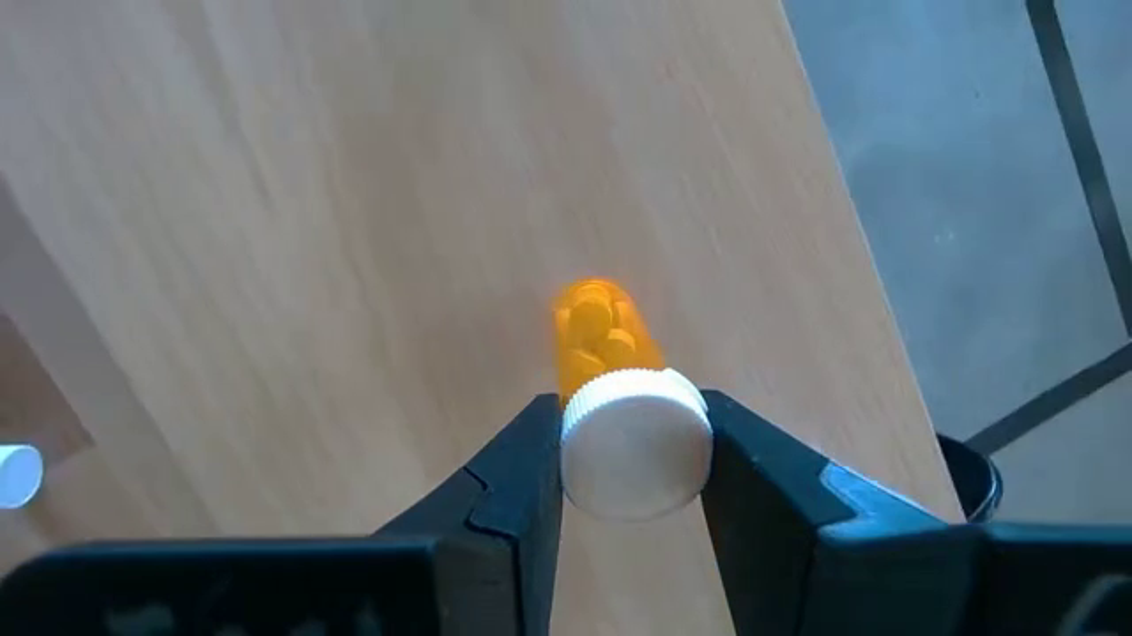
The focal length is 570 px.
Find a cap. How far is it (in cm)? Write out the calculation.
Position in the image: (634, 417)
Edge pixels: (636, 370), (636, 518)
Span in pixels = 518 - 370 = 148 px
Actual span ≈ 2.4 cm
Depth = focal length · actual span / span in pixels = 570 · 2.4 / 148 = 9.2 cm
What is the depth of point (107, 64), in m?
0.129
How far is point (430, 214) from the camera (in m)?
0.146
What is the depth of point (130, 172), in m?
0.132
